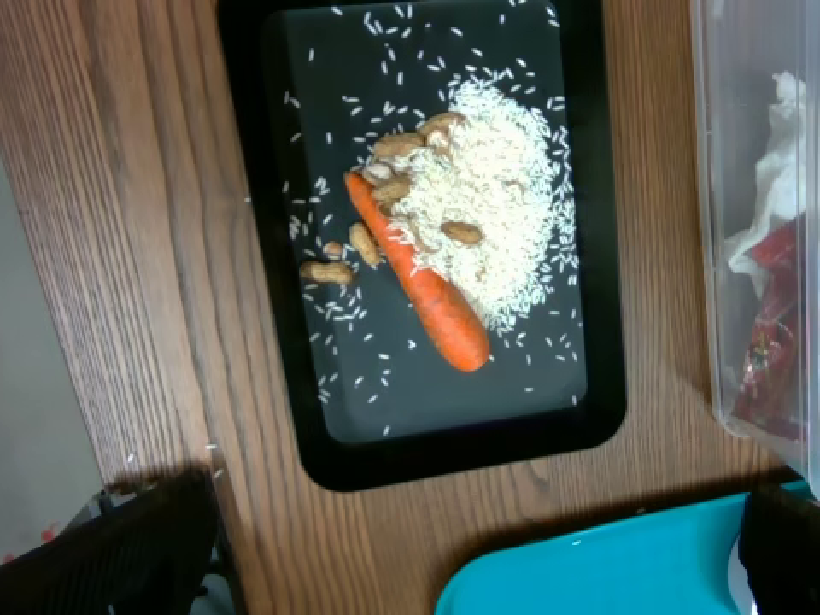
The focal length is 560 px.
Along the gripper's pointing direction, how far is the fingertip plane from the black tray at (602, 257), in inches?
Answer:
approx. 9.8 in
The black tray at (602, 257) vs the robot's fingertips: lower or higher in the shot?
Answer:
higher
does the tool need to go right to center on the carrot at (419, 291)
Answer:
no
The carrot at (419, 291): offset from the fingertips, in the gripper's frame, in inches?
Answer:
1.3 in left, 2.1 in down, 8.1 in forward
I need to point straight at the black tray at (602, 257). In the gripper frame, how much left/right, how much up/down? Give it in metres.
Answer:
0.074 m right, 0.049 m down
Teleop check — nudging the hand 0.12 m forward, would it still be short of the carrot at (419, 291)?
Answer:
yes
